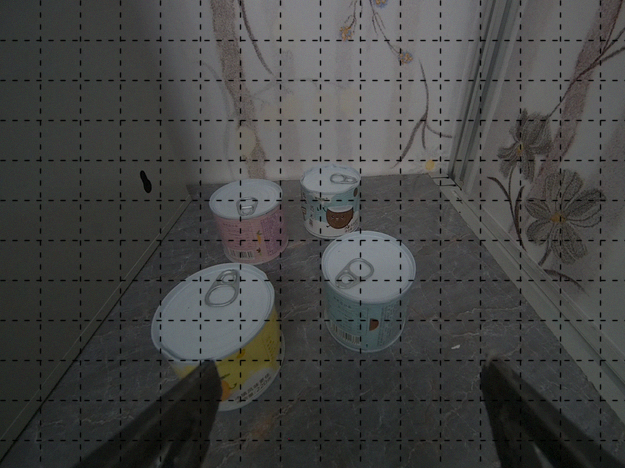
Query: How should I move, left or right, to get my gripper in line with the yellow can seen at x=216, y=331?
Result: Left.
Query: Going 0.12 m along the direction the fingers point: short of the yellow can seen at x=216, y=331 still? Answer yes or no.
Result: No.
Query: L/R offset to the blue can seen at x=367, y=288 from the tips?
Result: 0.014 m to the right.
